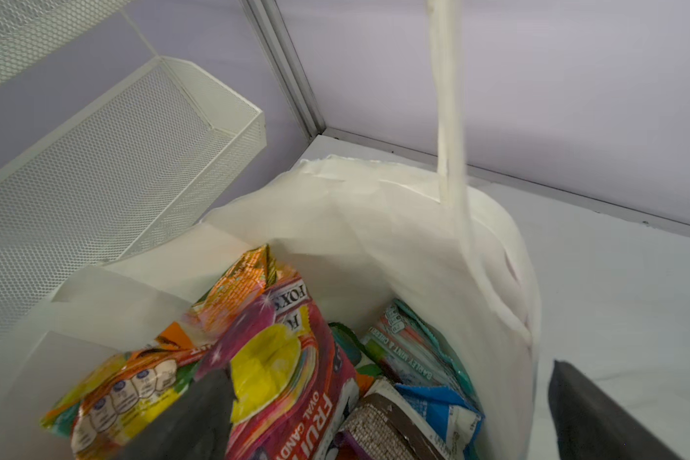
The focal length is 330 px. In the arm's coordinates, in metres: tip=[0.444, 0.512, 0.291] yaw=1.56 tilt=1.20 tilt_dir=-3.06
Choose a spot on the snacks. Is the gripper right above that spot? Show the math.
Snacks: at (287, 396)
Spot straight below the gripper: (439, 444)
Gap right in the picture ≈ -0.068 m
Gap up in the picture ≈ 0.014 m
Picture right, in the arm's axes = (cos(yaw), sin(yaw)) = (cos(1.56), sin(1.56)) = (0.011, 1.000)
Picture up, in the arm's axes = (-sin(yaw), cos(yaw)) = (-1.000, 0.011)
Move = gap right × picture right + gap up × picture up = -0.068 × (0.011, 1.000) + 0.014 × (-1.000, 0.011) = (-0.015, -0.068) m
Target = tip + move = (0.444, 0.512) + (-0.015, -0.068) = (0.429, 0.444) m
Length of the move = √((-0.015)² + (-0.068)²) = 0.070 m
Lined up (within 0.02 m)? 0.070 ≥ 0.02, so no
